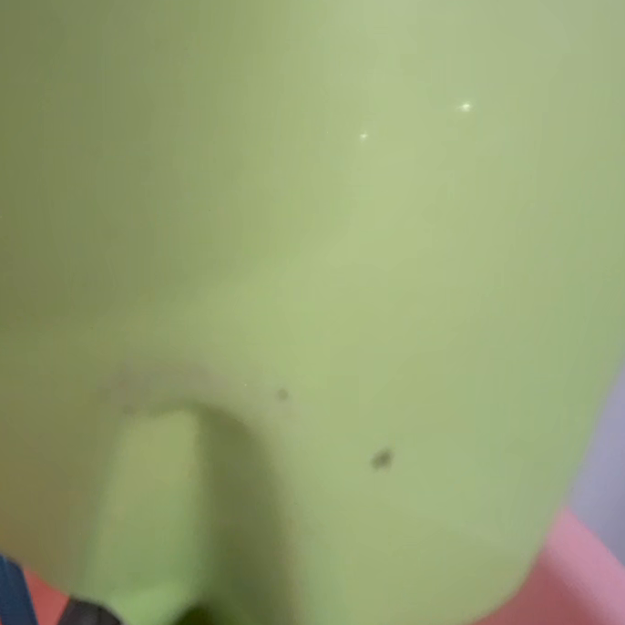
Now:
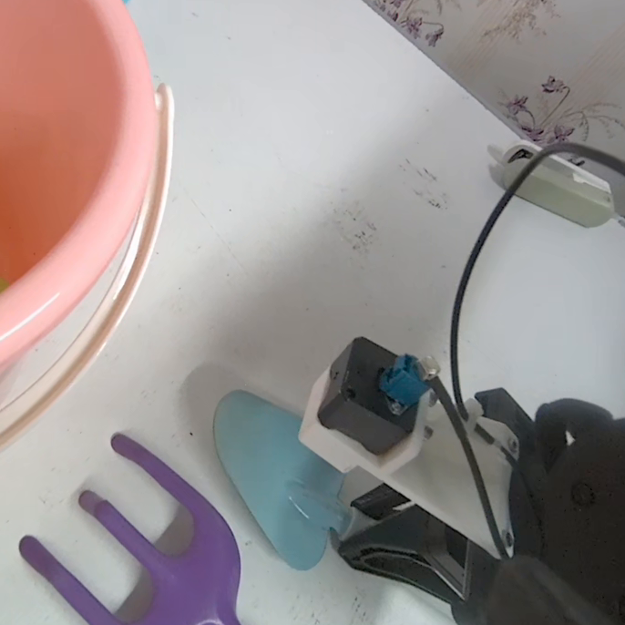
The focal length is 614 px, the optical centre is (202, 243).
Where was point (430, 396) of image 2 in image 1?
out of view
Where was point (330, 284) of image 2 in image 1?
out of view
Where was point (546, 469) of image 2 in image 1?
moved
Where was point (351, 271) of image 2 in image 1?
out of view
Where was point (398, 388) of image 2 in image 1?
out of view
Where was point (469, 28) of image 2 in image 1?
out of view
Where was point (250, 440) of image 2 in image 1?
out of view
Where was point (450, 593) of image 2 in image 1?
out of view
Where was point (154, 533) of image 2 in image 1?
out of view
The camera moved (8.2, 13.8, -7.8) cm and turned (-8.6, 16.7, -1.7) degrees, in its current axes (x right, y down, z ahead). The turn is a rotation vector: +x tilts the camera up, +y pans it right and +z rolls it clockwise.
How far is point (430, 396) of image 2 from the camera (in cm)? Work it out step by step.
Match in image 1: out of view, so can't triangulate
Depth ≈ 25.6 cm
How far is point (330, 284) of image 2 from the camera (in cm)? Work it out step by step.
Match in image 1: out of view, so can't triangulate
Depth ≈ 43.3 cm
